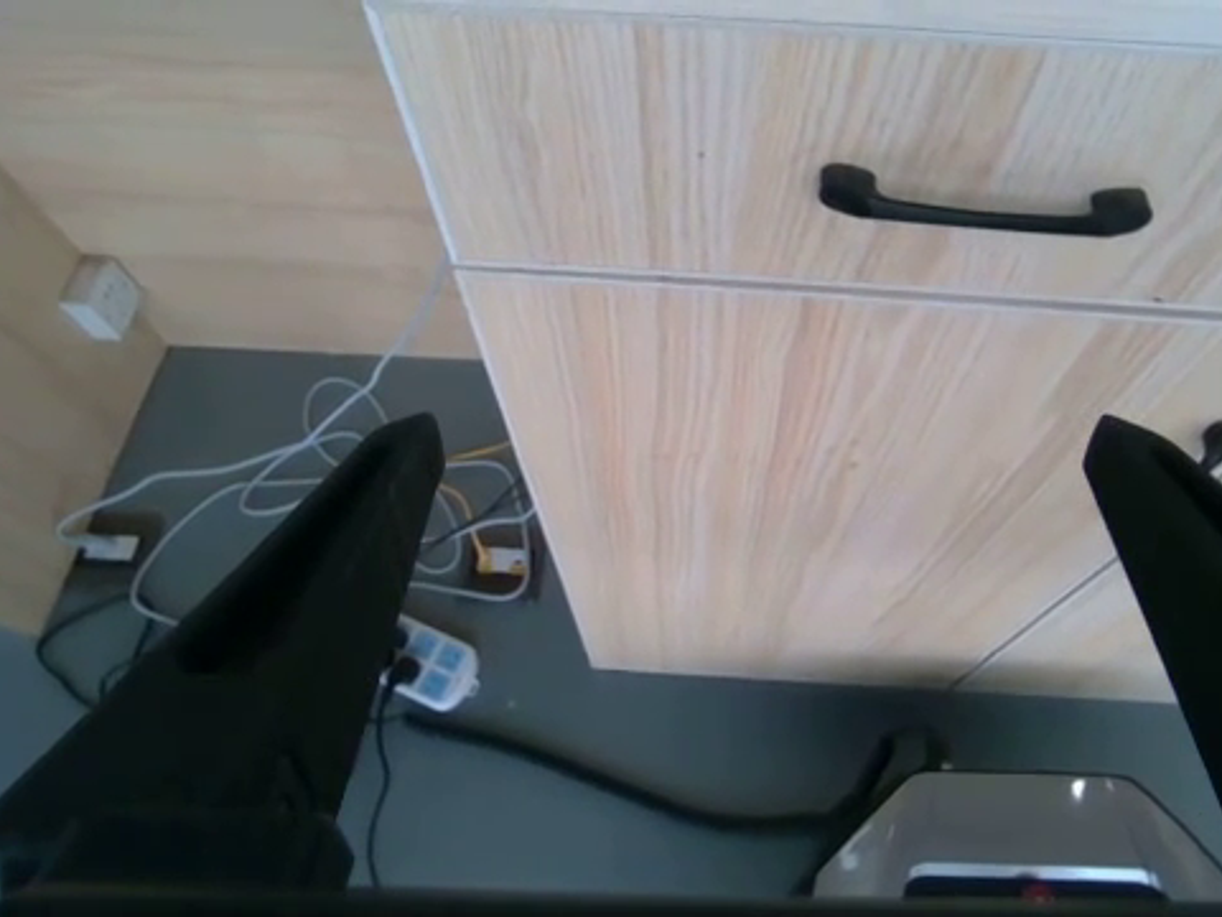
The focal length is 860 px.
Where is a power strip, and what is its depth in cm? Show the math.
Pixel: (439, 668)
Edge pixels: (415, 704), (447, 634)
Span in the image = √((447 − 415)² + (704 − 634)²) = 77 px
Physical span ≈ 8.5 cm
Depth = focal length × physical span ÷ span in the image = 860 × 8.5 ÷ 77 = 94.9 cm
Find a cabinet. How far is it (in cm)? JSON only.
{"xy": [737, 459], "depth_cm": 53.0}
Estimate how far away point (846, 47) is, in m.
0.276
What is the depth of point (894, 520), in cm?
59.9
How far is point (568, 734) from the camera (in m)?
1.001
